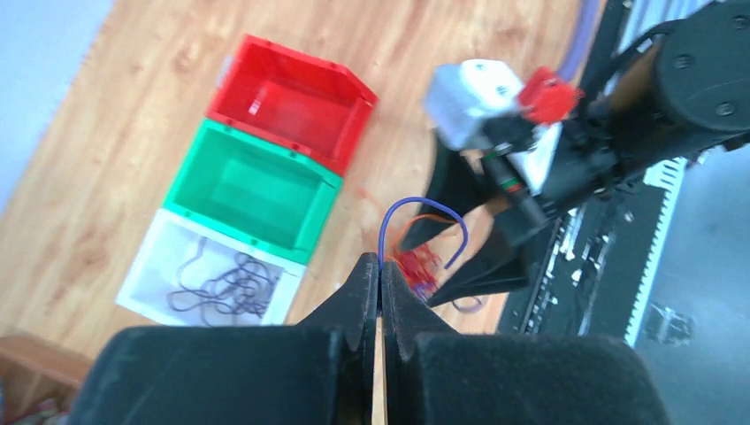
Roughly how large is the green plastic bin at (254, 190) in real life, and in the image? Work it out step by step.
Physical size: about 18.2 cm
Edges: (184, 161), (324, 220)
Size in pixels = sqrt((324 - 184)^2 + (220 - 161)^2) = 152 px
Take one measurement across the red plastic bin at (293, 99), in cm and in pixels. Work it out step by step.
Physical size: about 18.2 cm
Edges: (228, 71), (362, 130)
Size in pixels = sqrt((362 - 228)^2 + (130 - 71)^2) = 146 px
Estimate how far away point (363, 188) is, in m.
0.526
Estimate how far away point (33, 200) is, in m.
0.541
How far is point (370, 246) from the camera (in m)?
0.514
